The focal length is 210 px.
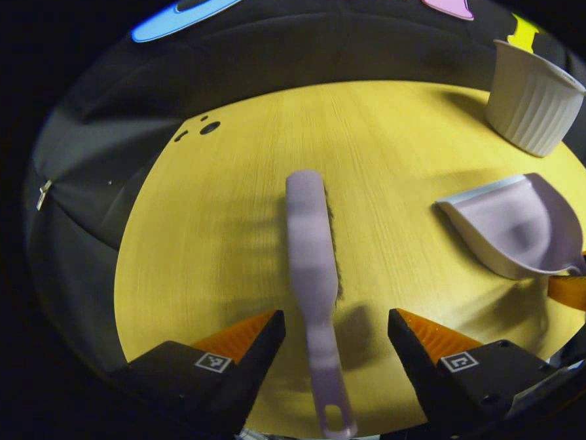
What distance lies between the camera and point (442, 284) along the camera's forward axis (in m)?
0.149

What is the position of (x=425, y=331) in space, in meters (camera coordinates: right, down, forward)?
(0.070, 0.072, 0.084)

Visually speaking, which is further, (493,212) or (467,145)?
(467,145)

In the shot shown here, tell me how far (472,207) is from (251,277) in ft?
0.841

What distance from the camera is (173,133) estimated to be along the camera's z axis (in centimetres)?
48.3

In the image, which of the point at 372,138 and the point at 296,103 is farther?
the point at 296,103

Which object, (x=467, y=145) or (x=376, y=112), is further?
(x=376, y=112)

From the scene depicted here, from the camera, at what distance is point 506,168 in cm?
18.0

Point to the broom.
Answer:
(311, 256)

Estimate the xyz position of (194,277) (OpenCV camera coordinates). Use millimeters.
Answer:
(-120, 75, 221)

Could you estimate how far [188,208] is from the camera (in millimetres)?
284

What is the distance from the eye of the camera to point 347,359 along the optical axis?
0.139 metres

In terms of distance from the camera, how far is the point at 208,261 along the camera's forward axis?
0.226 metres

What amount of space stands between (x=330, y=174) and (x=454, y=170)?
0.166m

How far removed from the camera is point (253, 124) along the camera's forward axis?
36.4 centimetres

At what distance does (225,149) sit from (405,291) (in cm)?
35.7

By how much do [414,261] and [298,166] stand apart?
0.631 feet

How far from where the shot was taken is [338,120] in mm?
311
